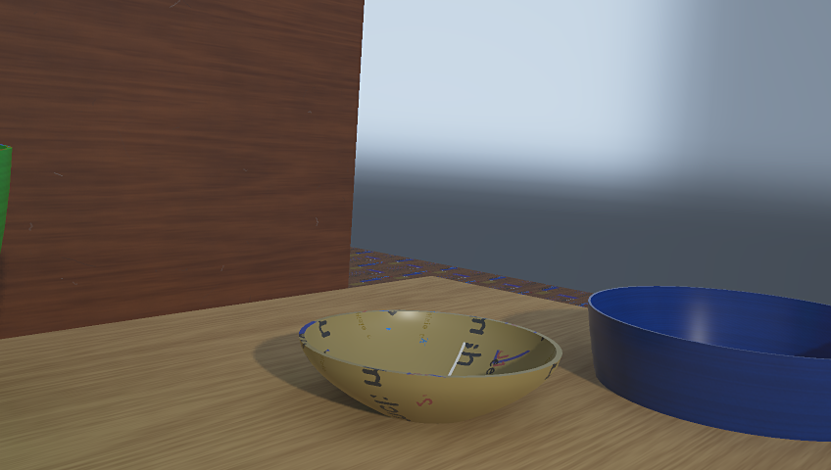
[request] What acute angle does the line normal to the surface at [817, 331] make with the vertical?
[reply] ~80 degrees
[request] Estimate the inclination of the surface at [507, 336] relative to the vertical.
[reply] ~29 degrees
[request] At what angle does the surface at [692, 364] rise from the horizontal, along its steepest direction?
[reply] ~81 degrees
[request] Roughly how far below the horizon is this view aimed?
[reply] ~7 degrees
